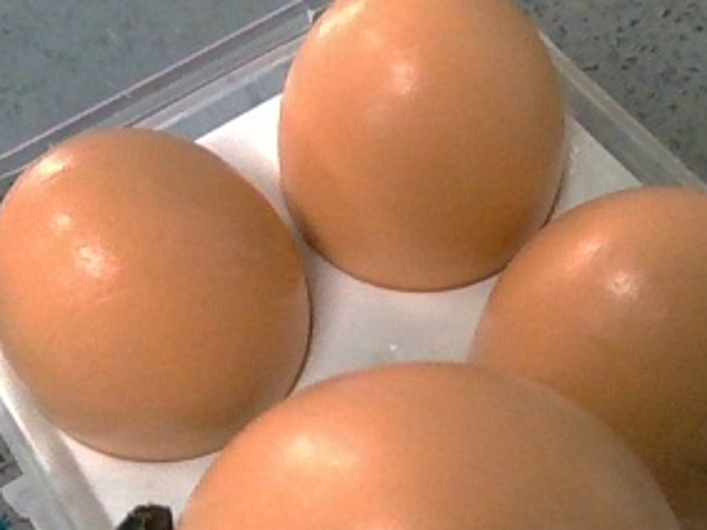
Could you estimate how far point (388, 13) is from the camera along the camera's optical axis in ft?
0.44

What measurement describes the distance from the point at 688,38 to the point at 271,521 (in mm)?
166

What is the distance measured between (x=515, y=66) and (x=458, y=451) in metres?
0.07

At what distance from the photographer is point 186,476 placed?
0.13 metres

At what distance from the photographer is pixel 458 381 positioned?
82 mm

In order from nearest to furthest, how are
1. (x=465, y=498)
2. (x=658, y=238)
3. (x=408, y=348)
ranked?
(x=465, y=498)
(x=658, y=238)
(x=408, y=348)

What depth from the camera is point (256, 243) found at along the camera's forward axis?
12.7 centimetres

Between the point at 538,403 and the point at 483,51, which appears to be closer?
the point at 538,403

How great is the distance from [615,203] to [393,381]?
0.163 ft

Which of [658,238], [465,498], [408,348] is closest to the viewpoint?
[465,498]

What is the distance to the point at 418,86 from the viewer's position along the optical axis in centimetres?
13.0

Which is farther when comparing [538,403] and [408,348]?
[408,348]

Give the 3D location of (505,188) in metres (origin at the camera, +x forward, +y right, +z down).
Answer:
(0.136, 0.020, -0.010)

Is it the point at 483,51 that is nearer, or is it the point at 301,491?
the point at 301,491

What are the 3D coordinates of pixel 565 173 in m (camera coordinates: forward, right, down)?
(0.151, 0.031, -0.013)

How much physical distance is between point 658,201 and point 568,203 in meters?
0.03

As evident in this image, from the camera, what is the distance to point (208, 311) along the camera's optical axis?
4.70 inches

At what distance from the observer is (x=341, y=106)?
0.437 feet

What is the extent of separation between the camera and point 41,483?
12.4cm

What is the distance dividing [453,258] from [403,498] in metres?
0.07

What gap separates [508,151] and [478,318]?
0.95 inches

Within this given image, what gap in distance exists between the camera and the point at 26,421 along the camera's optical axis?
0.425 feet

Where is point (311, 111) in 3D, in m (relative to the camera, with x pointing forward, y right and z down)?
(0.137, -0.006, -0.021)
